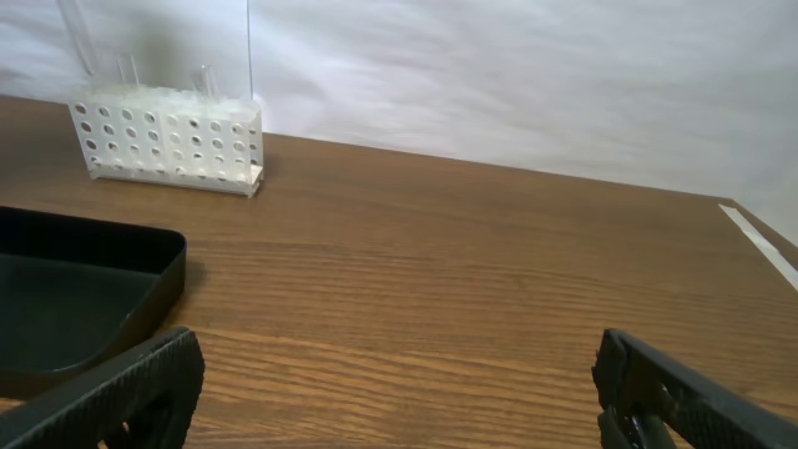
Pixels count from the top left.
Input: Looking at the image, is the black tray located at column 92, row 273 situated on the gripper's left or right?
Output: Left, that's it.
Input: Let me know the depth of the black tray.
Output: I'd estimate 0.324 metres.
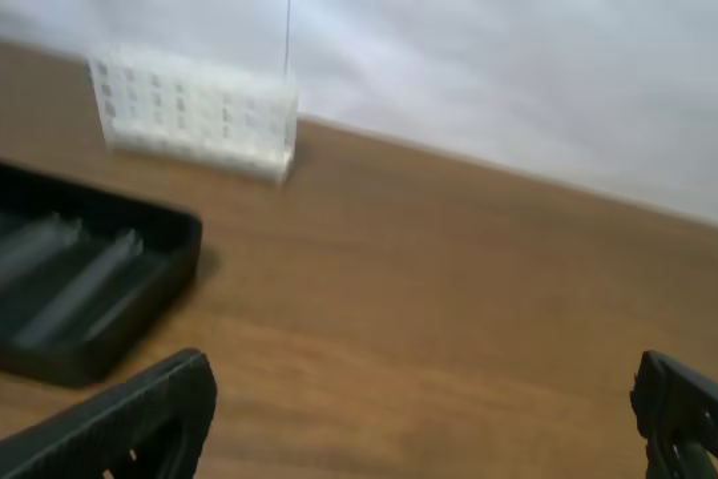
Input: Looking at the image, is the black tray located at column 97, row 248 situated on the gripper's left or right?
Output: Left, that's it.
Input: Let me know the depth of the black tray.
Output: I'd estimate 0.301 metres.
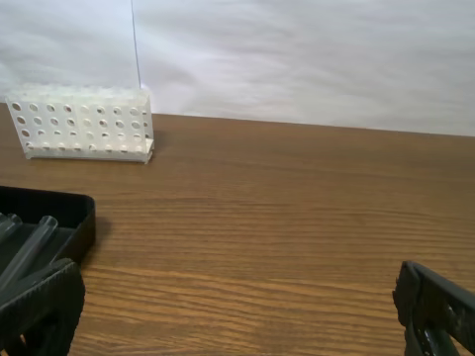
Input: Looking at the image, is the test tube located at column 23, row 260 situated on the gripper's left or right?
Output: Left, that's it.
Input: Let me know the depth of the white rack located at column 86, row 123.
Output: I'd estimate 0.441 metres.
